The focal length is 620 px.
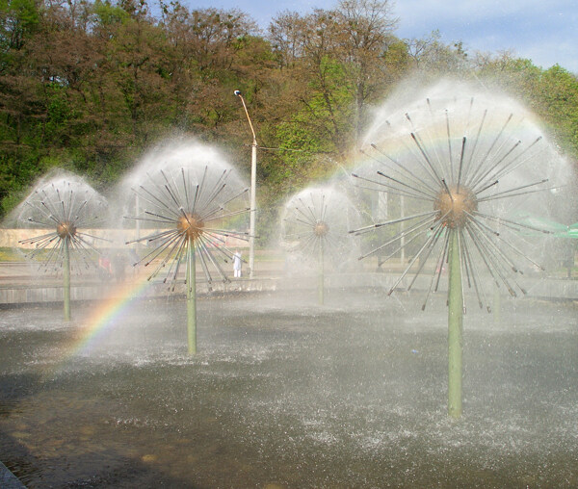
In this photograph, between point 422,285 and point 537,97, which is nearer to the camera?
point 422,285

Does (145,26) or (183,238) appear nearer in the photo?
(183,238)

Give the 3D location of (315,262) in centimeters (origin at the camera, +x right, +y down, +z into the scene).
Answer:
(128, 86, 3016)

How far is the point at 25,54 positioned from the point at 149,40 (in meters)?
10.7

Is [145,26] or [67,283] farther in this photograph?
[145,26]

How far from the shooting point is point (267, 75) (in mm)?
55000

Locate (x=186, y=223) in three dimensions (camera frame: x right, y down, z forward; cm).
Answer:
(-191, -39, 1161)

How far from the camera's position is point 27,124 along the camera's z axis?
59125 mm

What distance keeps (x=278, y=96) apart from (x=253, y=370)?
39.2 metres

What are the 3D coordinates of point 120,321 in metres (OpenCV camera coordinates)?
(-4.66, 2.12, 17.27)

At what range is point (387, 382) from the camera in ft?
33.2

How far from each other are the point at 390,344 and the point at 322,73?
30649mm

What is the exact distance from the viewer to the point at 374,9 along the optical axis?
126 feet

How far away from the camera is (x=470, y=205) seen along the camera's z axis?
25.6 ft

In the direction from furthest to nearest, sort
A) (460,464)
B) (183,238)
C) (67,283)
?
(67,283) → (183,238) → (460,464)

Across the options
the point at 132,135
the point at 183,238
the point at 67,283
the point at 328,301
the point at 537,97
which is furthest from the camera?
the point at 132,135

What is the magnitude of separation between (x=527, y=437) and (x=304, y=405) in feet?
9.67

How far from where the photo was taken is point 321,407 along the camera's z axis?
28.5 ft

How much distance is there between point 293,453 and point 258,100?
5098 centimetres

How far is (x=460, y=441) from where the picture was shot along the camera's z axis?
7344 millimetres

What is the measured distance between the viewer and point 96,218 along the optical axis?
1886 centimetres

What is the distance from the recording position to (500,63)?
39125mm

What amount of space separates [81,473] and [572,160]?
114 feet
